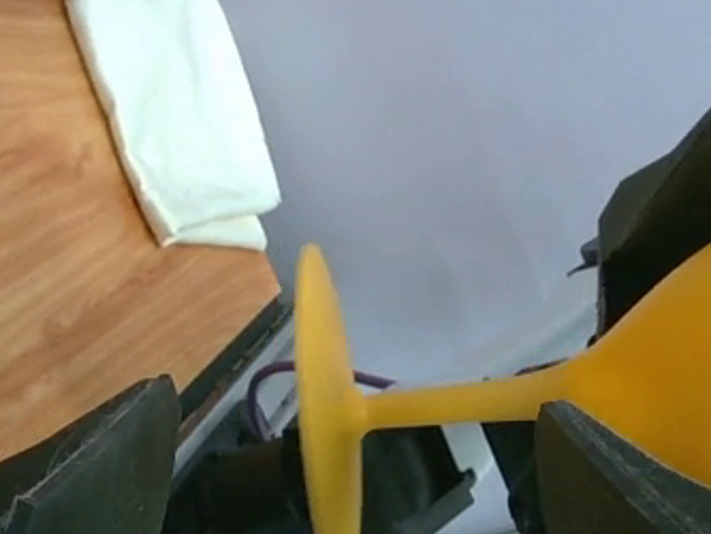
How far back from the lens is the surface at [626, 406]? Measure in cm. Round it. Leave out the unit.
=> 16
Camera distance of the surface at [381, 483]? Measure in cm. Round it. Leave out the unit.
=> 42
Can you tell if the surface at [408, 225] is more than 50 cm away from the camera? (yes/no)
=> yes
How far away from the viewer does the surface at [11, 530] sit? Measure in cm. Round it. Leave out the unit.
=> 8
